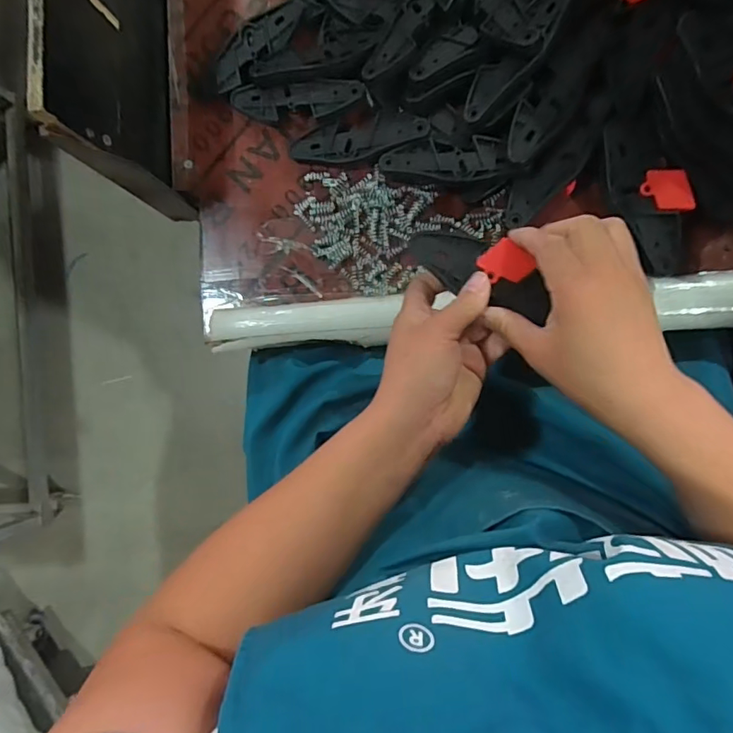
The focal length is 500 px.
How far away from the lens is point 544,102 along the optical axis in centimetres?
41.1

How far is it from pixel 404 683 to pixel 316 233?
1.236 feet

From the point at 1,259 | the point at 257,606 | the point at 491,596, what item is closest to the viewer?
the point at 491,596

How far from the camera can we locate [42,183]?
1.248m

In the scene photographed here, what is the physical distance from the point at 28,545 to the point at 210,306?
129.7 centimetres

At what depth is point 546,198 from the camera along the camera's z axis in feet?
1.398

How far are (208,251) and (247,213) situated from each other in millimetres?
52

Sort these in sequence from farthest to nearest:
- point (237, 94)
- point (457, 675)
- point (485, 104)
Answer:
point (237, 94)
point (485, 104)
point (457, 675)

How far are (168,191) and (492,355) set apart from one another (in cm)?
34.3

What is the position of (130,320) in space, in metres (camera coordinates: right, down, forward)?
(-0.618, -0.119, 1.319)

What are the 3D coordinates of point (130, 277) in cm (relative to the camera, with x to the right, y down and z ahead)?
(-62.0, -23.5, 132.5)

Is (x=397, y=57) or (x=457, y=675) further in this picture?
(x=397, y=57)

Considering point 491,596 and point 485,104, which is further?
point 485,104

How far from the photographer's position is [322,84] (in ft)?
1.484

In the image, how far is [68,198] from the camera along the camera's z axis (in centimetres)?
128.9

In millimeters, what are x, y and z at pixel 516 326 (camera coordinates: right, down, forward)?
(97, -26, 327)

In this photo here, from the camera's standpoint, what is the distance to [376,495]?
1.027ft

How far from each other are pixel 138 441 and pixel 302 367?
3.194 ft

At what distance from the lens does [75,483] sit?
1326 millimetres

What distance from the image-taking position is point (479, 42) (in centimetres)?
42.4

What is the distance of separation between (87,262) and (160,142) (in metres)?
0.959

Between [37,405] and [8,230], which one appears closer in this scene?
[37,405]

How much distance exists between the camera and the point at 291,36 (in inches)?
18.31
